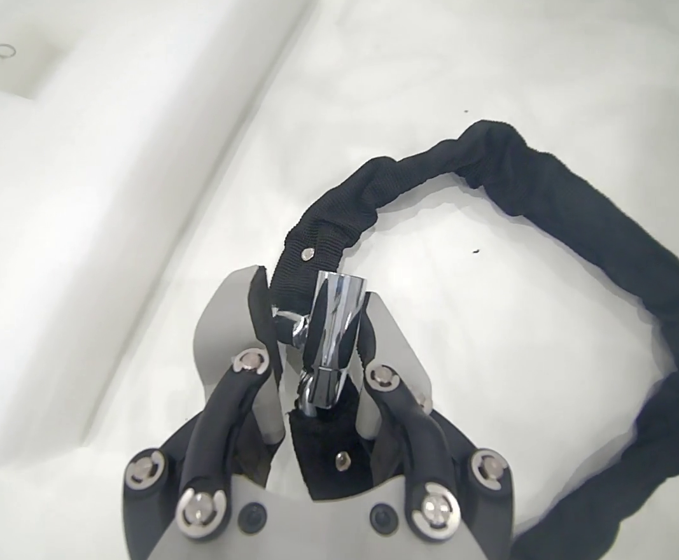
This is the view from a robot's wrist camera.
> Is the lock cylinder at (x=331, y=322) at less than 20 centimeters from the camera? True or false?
True
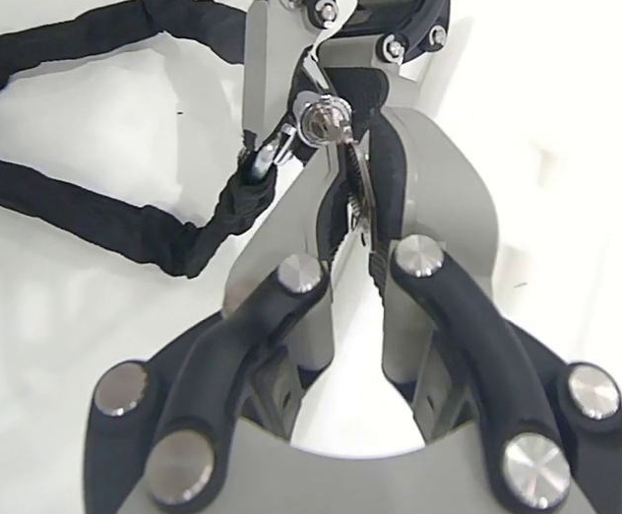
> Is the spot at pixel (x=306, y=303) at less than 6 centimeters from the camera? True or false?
False
